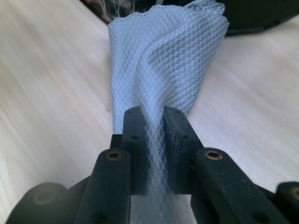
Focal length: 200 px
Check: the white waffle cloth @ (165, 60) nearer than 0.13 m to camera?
Yes.
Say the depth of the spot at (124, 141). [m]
0.075 m.
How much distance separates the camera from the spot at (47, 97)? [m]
0.153 m.
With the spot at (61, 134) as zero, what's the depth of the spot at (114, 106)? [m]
-0.025 m.
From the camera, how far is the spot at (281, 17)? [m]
0.141 m.
